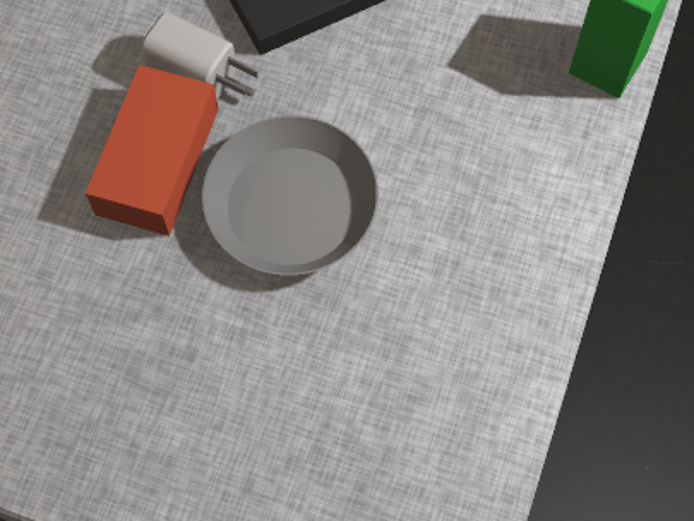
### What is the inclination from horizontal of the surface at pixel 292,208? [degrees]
0

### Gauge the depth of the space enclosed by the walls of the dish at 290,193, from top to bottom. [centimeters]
1.6

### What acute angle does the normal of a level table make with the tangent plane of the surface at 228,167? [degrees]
36

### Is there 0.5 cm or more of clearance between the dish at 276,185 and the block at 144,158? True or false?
true

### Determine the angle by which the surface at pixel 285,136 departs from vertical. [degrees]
37

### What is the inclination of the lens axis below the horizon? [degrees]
68

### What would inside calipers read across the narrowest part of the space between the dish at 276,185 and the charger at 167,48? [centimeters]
1.7

